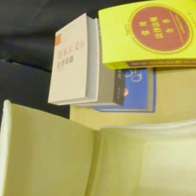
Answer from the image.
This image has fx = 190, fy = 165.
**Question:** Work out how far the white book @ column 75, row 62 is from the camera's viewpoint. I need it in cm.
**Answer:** 51.5 cm

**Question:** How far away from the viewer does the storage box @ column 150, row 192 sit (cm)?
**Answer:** 34.8 cm

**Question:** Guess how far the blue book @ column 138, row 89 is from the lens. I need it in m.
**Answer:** 0.447 m

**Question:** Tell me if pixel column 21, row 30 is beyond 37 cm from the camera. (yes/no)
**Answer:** yes

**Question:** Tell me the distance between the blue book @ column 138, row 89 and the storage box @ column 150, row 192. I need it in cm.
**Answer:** 24.6 cm

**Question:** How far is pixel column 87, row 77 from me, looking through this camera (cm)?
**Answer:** 46.7 cm

